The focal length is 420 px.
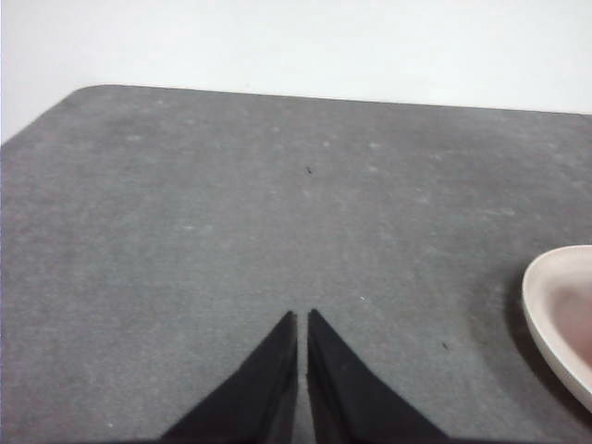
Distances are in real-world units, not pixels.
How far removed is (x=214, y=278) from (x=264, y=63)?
1.570 ft

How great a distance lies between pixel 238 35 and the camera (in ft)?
2.17

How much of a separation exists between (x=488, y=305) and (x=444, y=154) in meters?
0.29

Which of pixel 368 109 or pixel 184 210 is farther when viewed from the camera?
pixel 368 109

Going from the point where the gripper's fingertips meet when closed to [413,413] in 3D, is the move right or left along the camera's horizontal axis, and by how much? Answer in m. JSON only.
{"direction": "right", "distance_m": 0.018}

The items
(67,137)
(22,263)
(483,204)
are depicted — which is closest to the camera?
(22,263)

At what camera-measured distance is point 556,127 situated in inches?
26.98

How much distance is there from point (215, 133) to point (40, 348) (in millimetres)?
364

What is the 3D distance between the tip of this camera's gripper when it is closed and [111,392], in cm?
16.6

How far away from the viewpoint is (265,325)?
282mm

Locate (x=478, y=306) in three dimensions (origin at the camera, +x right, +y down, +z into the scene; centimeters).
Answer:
(13.0, 6.2, 31.3)

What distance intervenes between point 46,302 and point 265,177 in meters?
0.24

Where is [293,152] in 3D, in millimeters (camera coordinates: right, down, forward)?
(-12, -88, 526)

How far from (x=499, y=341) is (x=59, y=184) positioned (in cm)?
41.5

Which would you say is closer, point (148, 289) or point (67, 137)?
point (148, 289)

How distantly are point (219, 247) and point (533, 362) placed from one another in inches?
9.51

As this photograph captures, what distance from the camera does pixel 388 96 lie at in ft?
2.39

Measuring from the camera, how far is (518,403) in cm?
24.5

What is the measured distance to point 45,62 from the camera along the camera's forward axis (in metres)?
0.66

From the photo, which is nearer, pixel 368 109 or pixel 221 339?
pixel 221 339

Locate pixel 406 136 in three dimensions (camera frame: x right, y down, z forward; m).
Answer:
(0.148, -0.123, 0.600)

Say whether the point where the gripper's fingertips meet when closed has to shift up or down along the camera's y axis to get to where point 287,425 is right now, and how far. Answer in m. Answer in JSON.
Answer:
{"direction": "down", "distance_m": 0.020}

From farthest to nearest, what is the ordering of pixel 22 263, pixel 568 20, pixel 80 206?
pixel 568 20 → pixel 80 206 → pixel 22 263

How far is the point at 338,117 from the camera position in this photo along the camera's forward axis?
64.8 cm

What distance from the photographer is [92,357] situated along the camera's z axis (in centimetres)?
25.2

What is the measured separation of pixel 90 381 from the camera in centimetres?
23.8

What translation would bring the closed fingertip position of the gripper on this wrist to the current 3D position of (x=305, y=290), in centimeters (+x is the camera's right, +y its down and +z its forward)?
(0.1, 2.2, 19.0)
